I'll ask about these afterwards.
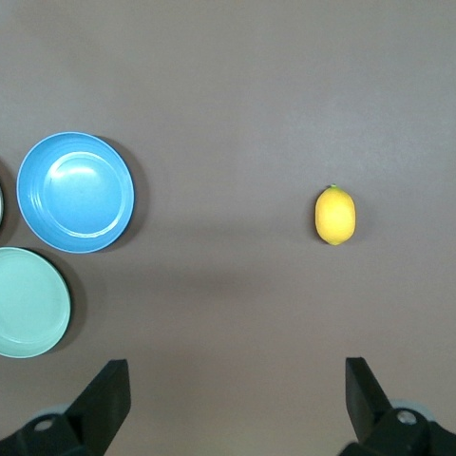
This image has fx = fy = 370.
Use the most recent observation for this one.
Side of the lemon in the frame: right.
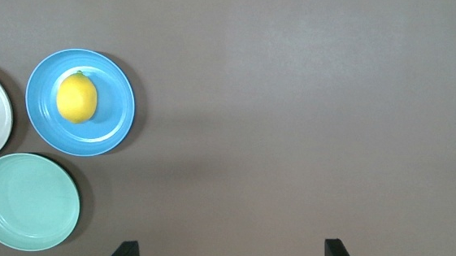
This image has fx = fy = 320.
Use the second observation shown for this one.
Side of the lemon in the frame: left.
